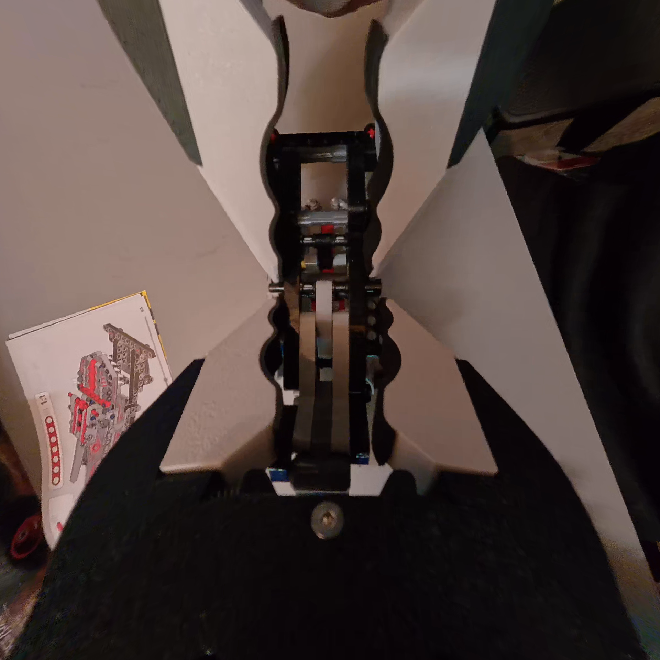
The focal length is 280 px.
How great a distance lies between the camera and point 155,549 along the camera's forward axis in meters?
0.047

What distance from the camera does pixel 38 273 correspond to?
22.5 cm

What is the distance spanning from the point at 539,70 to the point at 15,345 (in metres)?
0.478

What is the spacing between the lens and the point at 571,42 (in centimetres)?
21.3

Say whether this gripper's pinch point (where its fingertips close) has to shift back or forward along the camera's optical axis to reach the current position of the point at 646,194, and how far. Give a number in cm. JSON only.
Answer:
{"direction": "forward", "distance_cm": 3.5}

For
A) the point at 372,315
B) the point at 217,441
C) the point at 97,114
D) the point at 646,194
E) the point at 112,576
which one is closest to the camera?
the point at 112,576

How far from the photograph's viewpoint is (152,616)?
1.56 inches

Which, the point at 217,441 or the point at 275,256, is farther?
the point at 275,256

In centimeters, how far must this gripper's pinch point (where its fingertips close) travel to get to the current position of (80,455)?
24.3

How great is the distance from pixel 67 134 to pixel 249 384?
28.1 centimetres

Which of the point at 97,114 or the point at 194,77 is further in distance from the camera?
the point at 97,114

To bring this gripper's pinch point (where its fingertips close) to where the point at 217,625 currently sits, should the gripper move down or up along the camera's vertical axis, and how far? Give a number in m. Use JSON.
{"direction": "down", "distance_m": 0.056}

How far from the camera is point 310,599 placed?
0.135ft

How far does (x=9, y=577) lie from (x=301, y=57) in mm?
433

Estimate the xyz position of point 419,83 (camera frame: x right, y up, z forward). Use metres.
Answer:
(0.024, 0.065, 0.073)

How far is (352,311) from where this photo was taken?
131mm

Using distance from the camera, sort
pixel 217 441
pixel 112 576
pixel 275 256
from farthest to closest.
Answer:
1. pixel 275 256
2. pixel 217 441
3. pixel 112 576

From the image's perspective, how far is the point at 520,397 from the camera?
20.0 cm

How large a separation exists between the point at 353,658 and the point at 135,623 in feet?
0.101

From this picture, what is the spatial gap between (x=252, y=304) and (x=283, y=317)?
0.304 ft

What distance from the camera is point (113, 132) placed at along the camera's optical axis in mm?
214

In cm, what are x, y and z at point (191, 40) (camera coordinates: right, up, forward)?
(-3.2, 6.7, 6.4)

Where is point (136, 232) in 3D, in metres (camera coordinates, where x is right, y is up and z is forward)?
(-0.151, 0.076, 0.217)

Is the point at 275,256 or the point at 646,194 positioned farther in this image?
the point at 646,194

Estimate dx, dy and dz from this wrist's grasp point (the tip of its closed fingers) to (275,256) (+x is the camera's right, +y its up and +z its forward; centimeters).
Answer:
(-2.3, 1.7, -3.6)

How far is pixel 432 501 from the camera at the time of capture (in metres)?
0.053

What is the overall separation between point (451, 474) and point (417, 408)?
0.018 metres
